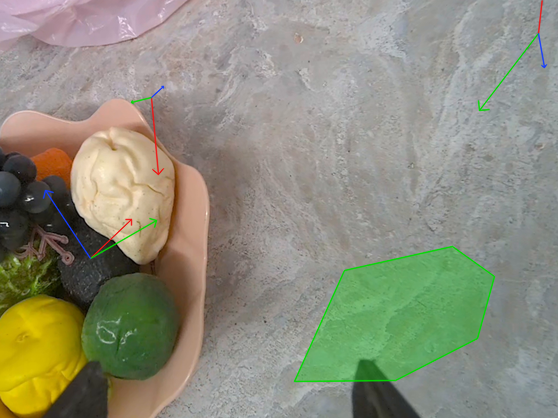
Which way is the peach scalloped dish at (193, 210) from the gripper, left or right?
left

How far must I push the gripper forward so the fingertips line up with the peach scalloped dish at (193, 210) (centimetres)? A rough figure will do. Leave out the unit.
14

